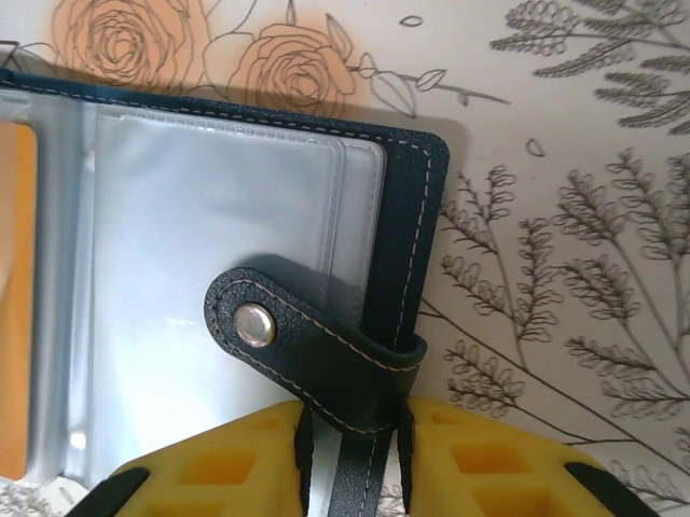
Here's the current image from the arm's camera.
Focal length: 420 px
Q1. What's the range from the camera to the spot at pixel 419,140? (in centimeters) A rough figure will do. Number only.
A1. 8

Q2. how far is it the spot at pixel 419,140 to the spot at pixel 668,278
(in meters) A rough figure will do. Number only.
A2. 0.06

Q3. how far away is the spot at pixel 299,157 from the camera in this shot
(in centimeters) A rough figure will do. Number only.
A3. 9

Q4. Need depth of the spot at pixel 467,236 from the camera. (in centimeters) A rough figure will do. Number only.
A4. 9

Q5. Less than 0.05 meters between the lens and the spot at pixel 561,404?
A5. No

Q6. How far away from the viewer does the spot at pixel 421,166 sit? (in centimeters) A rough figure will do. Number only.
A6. 8

